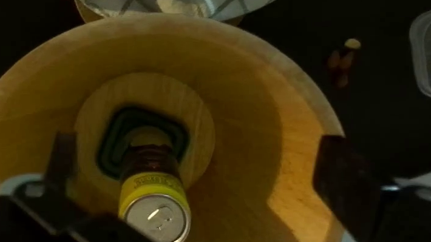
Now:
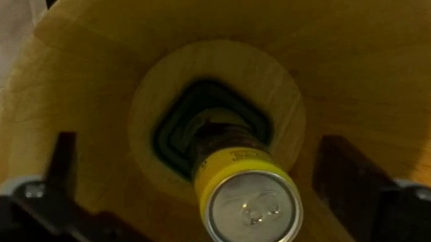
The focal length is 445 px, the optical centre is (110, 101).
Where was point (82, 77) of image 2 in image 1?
[20, 144]
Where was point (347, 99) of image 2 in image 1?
[230, 102]
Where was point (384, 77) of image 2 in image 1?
[241, 89]
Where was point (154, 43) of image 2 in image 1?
[74, 94]
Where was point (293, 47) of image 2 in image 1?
[181, 70]
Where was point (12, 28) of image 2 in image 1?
out of view
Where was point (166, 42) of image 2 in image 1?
[84, 89]
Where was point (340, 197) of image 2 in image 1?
on the gripper
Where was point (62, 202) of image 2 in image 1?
on the gripper
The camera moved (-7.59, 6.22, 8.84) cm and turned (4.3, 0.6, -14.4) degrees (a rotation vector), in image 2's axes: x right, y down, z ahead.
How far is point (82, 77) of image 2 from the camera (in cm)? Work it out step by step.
Same point in image 1: (20, 144)
Lens distortion: small
Corrected for the turn = (20, 144) rotated by (-4.3, -0.6, 14.4) degrees = (2, 153)
Disparity in x = 2 - 82 = -80 px
Pixels from centre = 2 - 110 = -108 px
Depth = (focal length · move right - pixels from centre · move ahead) / disparity = (445 · (-7.59) - (-108) · 8.84) / (-80) = (-3377.55 - (-954.72)) / (-80) = -2422.83 / (-80) = 30.3 cm
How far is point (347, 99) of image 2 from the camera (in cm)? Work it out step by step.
Same point in image 1: (230, 102)
Lens distortion: small
Corrected for the turn = (230, 102) rotated by (-4.3, -0.6, 14.4) degrees = (217, 164)
Disparity in x = 217 - 347 = -130 px
Pixels from centre = 217 - 110 = 107 px
Depth = (focal length · move right - pixels from centre · move ahead) / disparity = (445 · (-7.59) - 107 · 8.84) / (-130) = (-3377.55 - 945.88) / (-130) = -4323.43 / (-130) = 33.3 cm
